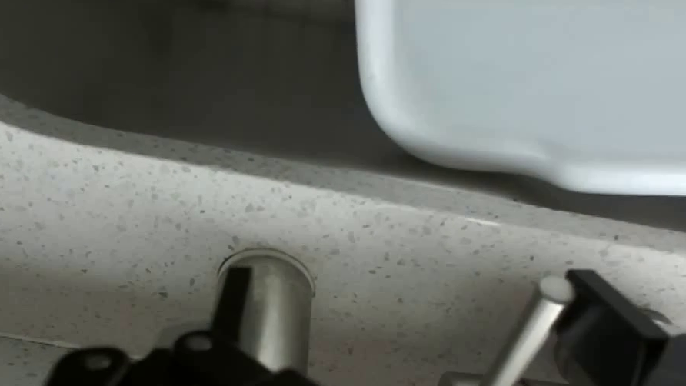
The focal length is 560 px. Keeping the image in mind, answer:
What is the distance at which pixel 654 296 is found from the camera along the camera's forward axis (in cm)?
25.6

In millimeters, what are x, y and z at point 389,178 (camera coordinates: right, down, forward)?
(20, -6, 245)

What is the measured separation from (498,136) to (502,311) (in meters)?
0.079

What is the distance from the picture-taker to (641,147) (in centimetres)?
25.4

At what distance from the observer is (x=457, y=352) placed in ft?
0.916

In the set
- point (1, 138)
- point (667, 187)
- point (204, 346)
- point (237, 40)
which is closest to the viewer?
point (204, 346)

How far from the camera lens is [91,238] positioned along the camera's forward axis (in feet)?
0.803

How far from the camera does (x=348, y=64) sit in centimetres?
34.8

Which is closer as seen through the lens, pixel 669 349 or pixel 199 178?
pixel 669 349

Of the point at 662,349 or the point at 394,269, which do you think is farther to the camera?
the point at 394,269

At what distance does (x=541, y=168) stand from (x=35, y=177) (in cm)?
21.6

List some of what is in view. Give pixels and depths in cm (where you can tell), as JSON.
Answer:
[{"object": "short metal cylinder", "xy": [280, 316], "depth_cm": 22.3}, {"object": "thin lever", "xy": [514, 347]}]

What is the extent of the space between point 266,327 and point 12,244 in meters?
0.129

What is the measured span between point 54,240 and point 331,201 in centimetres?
12.8

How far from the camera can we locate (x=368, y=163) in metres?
0.261

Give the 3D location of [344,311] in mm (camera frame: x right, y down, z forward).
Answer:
(0, 56, 266)

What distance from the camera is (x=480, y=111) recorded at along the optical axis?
263 mm

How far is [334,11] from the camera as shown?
0.399 meters
